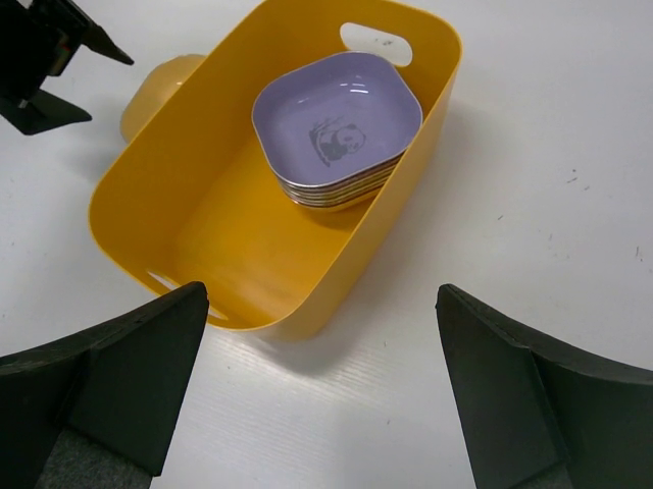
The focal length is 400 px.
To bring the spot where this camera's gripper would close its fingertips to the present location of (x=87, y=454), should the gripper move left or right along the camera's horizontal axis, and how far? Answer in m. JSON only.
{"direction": "left", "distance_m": 0.044}

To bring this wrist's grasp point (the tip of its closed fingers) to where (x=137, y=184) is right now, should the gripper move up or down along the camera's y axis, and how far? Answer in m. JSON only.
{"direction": "up", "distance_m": 0.068}

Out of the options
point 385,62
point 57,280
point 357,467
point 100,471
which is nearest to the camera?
point 100,471

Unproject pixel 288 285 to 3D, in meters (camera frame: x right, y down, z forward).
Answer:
(-0.045, 0.042, 0.380)

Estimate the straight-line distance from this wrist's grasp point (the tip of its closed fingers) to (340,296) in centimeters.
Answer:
18.4

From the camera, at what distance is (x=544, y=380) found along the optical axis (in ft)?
0.239

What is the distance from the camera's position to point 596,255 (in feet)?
1.149

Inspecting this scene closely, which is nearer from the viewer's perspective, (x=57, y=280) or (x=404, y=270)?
(x=404, y=270)

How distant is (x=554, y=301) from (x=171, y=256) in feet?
1.171

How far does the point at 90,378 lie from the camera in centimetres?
8.0

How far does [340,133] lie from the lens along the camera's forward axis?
39.4 cm

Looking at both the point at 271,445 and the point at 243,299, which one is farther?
the point at 243,299

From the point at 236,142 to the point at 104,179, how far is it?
5.58 inches

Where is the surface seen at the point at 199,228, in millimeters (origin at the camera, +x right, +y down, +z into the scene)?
(-141, -13, 415)

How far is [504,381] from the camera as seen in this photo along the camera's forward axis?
9.0cm

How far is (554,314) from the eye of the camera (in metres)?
0.336

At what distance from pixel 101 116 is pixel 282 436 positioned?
460mm

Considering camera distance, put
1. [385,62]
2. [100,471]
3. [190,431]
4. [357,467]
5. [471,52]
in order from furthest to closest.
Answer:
[471,52] → [385,62] → [190,431] → [357,467] → [100,471]

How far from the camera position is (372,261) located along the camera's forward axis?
1.247ft

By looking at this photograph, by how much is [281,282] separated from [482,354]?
0.294m

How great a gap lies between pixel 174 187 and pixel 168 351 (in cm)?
29.7

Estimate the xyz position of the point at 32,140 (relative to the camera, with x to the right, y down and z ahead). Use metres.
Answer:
(-0.401, -0.134, 0.523)

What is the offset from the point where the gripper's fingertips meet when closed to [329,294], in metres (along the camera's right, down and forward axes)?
(0.001, 0.020, 0.143)

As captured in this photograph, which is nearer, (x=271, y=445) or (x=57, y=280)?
(x=271, y=445)

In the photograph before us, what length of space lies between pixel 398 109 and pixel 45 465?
36.5 cm

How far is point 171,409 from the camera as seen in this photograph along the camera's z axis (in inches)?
4.68

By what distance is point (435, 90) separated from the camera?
1.269ft
